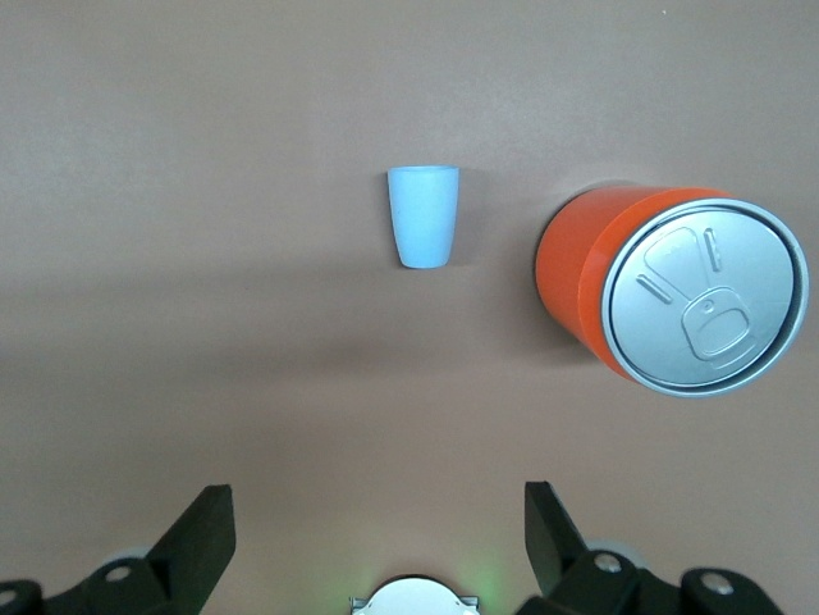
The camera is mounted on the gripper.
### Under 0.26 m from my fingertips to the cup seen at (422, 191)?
No

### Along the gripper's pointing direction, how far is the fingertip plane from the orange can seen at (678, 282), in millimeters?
Along where the gripper points, the separation between its tips and the orange can seen at (678, 282) is 231 mm.

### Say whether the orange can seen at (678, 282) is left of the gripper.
No

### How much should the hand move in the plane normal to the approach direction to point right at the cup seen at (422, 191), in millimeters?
To center the cup seen at (422, 191) on the tool axis, the gripper moves 24 mm right and 137 mm up.

